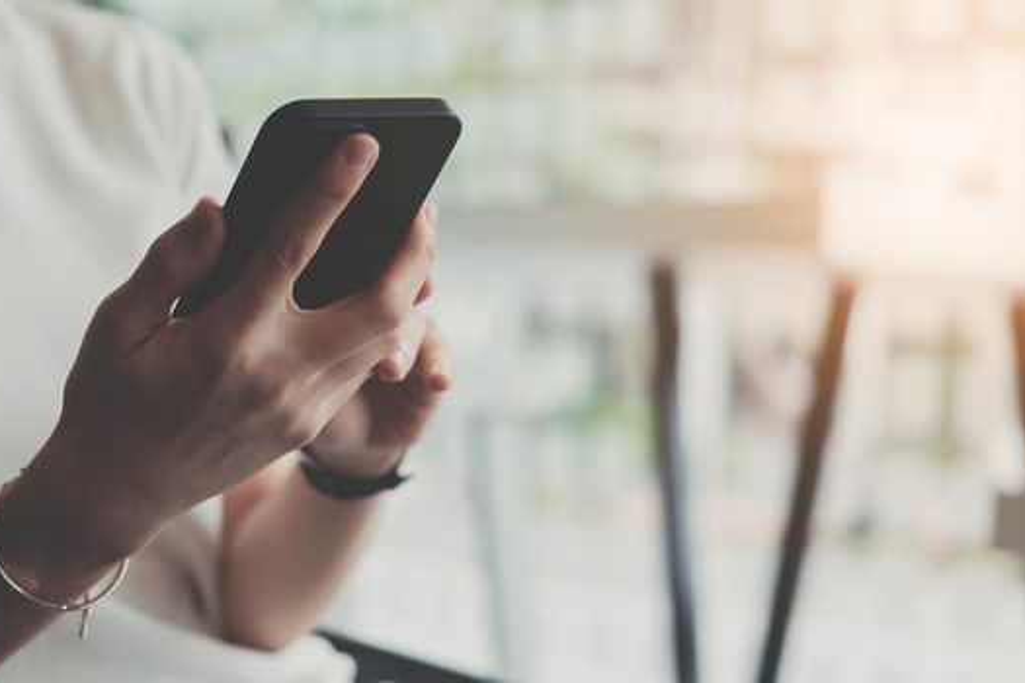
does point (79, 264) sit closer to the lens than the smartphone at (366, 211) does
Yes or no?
no
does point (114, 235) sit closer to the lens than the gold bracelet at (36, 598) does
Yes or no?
no
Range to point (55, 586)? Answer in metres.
approx. 0.762 metres
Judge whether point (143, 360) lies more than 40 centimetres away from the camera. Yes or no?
yes
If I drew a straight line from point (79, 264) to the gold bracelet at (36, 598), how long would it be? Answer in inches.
approx. 8.0 inches
